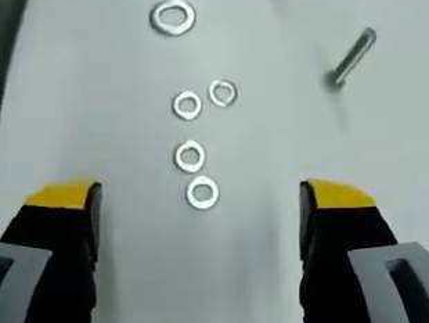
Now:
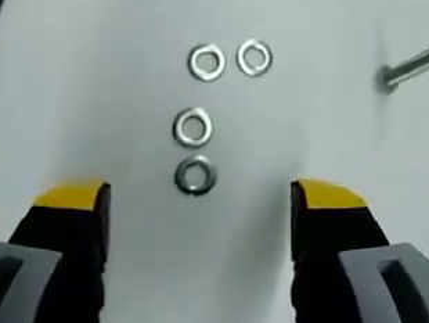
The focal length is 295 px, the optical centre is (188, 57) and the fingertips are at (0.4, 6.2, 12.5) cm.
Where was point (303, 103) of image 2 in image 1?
[270, 117]
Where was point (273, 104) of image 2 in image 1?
[246, 124]
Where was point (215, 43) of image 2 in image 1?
[189, 89]
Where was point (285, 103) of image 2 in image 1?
[256, 121]
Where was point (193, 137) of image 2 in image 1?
[191, 164]
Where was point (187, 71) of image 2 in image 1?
[173, 115]
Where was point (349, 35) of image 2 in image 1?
[293, 56]
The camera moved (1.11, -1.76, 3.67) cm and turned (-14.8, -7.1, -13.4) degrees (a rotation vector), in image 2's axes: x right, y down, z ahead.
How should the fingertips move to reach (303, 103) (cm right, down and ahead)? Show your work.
Match in image 1: (270, 117)
Lens distortion: small
Without the rotation = (270, 117) rotated by (14.8, 7.1, 13.4) degrees = (300, 63)
Disparity in y = 63 - 103 = -40 px
Pixels from centre = 63 - 57 = 6 px
Depth = (focal length · move down - pixels from centre · move ahead) / disparity = (295 · (-1.76) - 6 · 3.67) / (-40) = (-519.2 - 22.02) / (-40) = -541.22 / (-40) = 13.5 cm
Right of the camera ≈ 5.7 cm
Down from the camera ≈ 2.2 cm
From the fingertips = (right, down, depth) - fingertips = (5.7, 2.2, 13.5) - (0.4, 6.2, 12.5) = (5.3, -4.0, 1.0) cm
Between the fingers? no
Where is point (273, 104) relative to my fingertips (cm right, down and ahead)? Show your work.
Match in image 1: (246, 124)
Lens distortion: small
Without the rotation = (246, 124) rotated by (14.8, 7.1, 13.4) degrees = (274, 64)
Disparity in y = 64 - 104 = -40 px
Pixels from centre = 64 - 57 = 7 px
Depth = (focal length · move down - pixels from centre · move ahead) / disparity = (295 · (-1.76) - 7 · 3.67) / (-40) = (-519.2 - 25.69) / (-40) = -544.89 / (-40) = 13.6 cm
Right of the camera ≈ 4.1 cm
Down from the camera ≈ 2.3 cm
From the fingertips = (right, down, depth) - fingertips = (4.1, 2.3, 13.6) - (0.4, 6.2, 12.5) = (3.7, -3.9, 1.1) cm
Between the fingers? no
